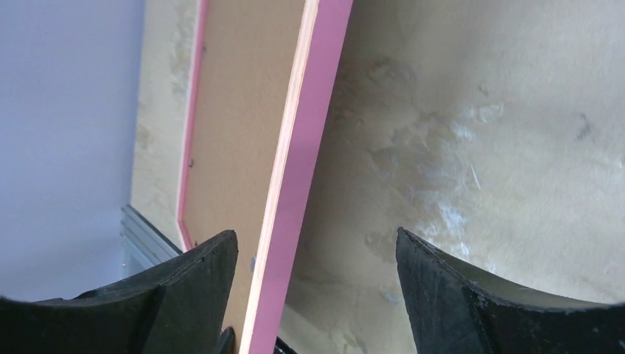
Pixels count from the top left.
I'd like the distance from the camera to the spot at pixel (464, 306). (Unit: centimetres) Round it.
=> 8
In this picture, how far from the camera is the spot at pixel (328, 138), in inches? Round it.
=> 13
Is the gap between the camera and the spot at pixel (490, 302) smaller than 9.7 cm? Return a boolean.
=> true
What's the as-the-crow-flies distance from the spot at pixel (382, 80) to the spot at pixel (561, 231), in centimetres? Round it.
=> 18
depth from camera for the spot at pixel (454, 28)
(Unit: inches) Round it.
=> 10
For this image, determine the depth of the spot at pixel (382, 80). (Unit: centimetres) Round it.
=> 29
